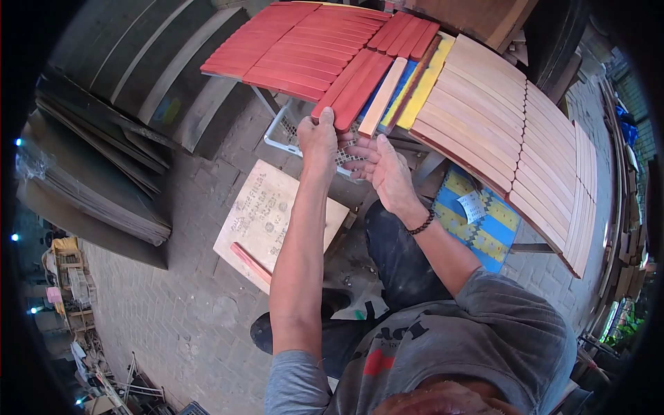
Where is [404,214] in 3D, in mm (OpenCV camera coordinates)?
(112, 9, 349)

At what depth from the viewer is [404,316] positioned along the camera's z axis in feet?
1.275

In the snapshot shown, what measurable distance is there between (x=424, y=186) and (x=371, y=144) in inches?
16.79

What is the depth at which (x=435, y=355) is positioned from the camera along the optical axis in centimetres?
19.1

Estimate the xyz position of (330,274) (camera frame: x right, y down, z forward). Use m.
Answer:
(-0.031, 0.290, 0.903)

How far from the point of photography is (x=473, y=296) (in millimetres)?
278

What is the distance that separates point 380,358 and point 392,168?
0.987 feet

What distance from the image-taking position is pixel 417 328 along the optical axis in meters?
0.278

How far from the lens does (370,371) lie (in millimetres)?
229

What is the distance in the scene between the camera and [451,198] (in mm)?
669

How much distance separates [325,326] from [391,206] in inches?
14.52

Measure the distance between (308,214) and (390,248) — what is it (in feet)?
0.719

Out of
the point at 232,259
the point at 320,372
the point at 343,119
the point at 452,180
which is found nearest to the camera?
the point at 320,372

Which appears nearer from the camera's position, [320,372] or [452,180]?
[320,372]

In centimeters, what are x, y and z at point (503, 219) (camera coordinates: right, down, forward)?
(62.6, 4.2, 62.6)

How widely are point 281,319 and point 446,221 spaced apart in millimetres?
626

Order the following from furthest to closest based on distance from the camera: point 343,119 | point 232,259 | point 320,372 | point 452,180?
point 452,180 > point 232,259 > point 343,119 > point 320,372

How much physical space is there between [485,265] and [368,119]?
27.33 inches

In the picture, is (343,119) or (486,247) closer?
(343,119)

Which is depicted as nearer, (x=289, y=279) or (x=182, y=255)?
(x=289, y=279)

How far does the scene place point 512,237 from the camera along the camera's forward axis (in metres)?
0.617

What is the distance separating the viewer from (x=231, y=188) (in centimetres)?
99.6

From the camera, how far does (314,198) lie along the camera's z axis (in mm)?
301
